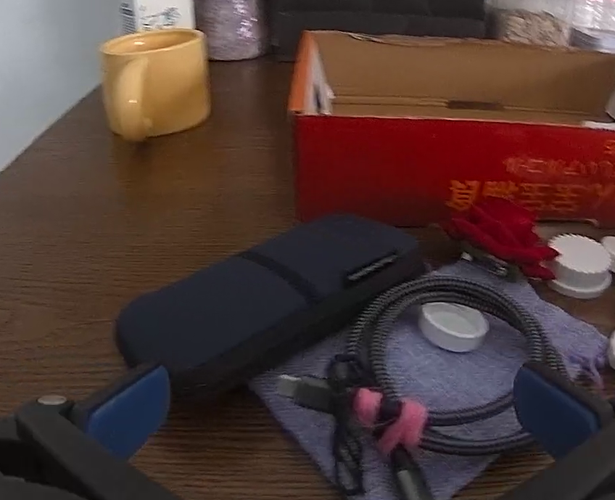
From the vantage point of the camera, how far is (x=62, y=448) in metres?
0.077

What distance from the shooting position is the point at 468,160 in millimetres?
285

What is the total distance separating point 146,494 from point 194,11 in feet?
2.182

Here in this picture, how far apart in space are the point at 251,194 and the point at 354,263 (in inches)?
5.77

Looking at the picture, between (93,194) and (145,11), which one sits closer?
(93,194)

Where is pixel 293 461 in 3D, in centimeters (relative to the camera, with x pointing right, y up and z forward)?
(-0.6, -7.8, 19.0)

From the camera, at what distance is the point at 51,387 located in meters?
0.218

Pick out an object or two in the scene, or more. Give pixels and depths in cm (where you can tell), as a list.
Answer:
- dark pouch (267, 301): 21.7 cm
- yellow mug (158, 78): 41.6 cm
- coiled braided cable (455, 366)
- red flower (499, 234): 25.0 cm

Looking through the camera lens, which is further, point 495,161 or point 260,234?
point 260,234

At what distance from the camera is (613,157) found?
27.9cm

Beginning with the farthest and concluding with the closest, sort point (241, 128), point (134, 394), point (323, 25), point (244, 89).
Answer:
point (323, 25)
point (244, 89)
point (241, 128)
point (134, 394)

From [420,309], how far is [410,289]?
0.012 metres

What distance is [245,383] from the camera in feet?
0.707

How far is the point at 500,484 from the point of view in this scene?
17.5 centimetres

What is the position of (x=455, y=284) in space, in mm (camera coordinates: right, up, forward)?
(65, -16, 232)

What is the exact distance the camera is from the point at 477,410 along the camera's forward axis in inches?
7.24

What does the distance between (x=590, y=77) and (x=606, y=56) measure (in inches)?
1.11

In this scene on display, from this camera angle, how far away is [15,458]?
0.084 m
